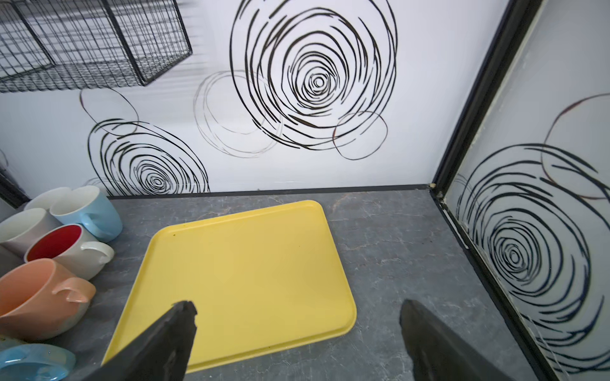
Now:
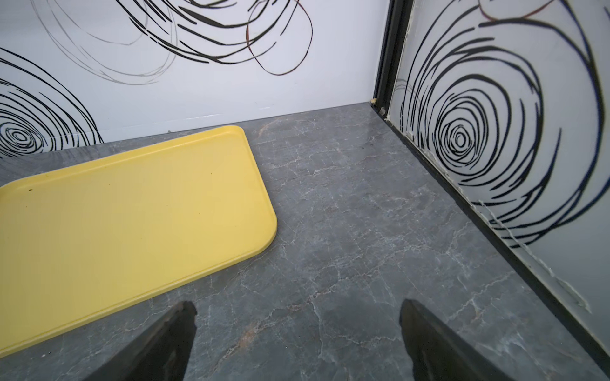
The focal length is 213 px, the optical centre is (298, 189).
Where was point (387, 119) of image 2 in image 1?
[443, 202]
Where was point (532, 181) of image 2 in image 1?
[577, 325]
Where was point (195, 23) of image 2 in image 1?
[297, 124]
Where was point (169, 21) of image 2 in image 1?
[278, 122]
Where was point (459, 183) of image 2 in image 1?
[510, 292]
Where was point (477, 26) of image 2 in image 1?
[539, 178]
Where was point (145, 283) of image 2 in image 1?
[266, 338]
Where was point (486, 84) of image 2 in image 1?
[542, 226]
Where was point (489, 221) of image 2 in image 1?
[535, 337]
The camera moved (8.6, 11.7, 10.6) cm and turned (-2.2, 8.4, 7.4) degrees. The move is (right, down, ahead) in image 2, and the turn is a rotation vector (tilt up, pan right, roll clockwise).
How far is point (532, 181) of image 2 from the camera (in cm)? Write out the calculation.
Same point in image 1: (577, 325)
Lens distortion: small, but non-square pixels can throw off triangulation
Depth ≈ 23.1 cm
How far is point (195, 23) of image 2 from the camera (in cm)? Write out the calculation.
Same point in image 1: (297, 124)
Lens distortion: small, but non-square pixels can throw off triangulation
Depth ≈ 36.6 cm
